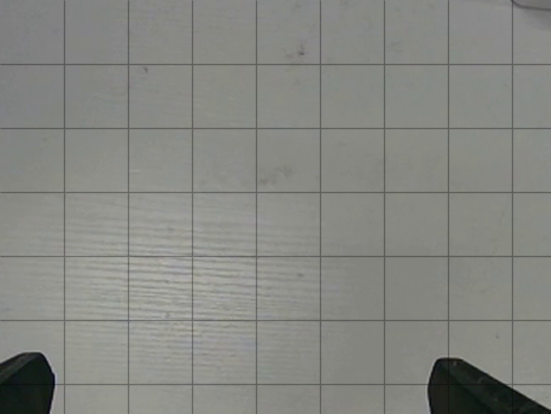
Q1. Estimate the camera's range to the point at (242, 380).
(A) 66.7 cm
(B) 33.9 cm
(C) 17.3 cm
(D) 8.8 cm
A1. B

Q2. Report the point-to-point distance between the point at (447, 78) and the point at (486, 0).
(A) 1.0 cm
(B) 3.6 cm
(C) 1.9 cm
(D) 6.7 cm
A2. D

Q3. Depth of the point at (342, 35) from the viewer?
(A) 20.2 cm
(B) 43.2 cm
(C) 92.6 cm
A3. B

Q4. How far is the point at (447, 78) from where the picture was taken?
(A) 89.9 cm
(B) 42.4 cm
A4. B

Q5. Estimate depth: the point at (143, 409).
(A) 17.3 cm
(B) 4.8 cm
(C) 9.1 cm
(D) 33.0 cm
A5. D

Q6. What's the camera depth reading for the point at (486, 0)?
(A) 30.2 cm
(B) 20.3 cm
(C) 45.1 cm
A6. C

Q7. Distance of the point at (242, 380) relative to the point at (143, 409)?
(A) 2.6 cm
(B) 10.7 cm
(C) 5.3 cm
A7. C

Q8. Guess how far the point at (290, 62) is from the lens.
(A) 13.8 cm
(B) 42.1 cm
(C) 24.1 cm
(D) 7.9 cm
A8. B

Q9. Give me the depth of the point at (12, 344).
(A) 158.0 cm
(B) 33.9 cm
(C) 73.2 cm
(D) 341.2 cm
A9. B

